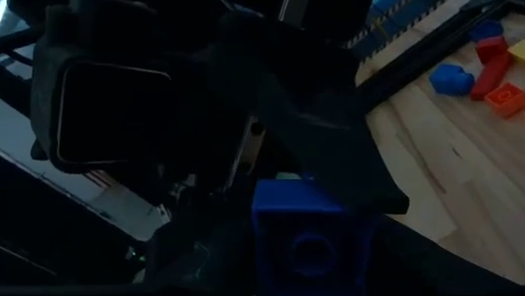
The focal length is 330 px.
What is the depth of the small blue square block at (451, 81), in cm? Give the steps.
True size ≈ 4.1 cm
Opposite edges: (450, 93), (454, 65)
Apparent size = √((454 - 450)² + (93 - 65)²) = 28 px
Distance = focal length × true size / apparent size = 330 × 4.1 / 28 = 48.3 cm
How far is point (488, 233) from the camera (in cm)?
32.6
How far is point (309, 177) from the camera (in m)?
0.099
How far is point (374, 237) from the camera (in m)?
0.086
